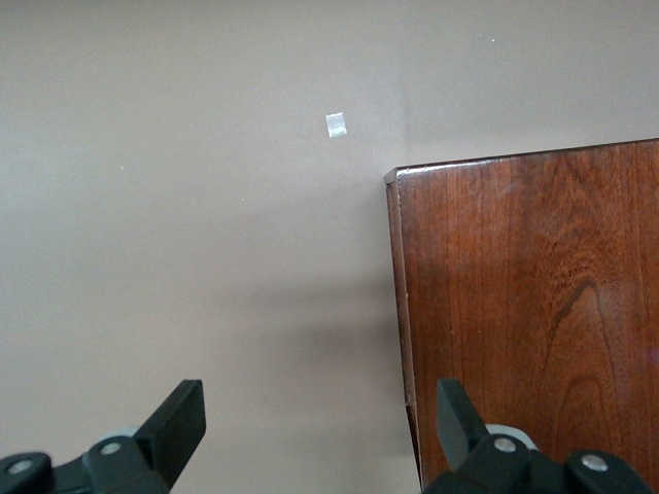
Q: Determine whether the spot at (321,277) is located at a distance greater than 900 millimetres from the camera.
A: no
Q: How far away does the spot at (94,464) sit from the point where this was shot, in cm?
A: 10.1 centimetres
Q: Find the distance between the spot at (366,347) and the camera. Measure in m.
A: 0.584 metres
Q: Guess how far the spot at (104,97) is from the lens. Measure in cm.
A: 55.5 centimetres
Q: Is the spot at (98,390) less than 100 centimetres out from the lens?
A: yes
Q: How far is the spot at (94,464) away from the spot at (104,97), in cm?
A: 58.9 centimetres
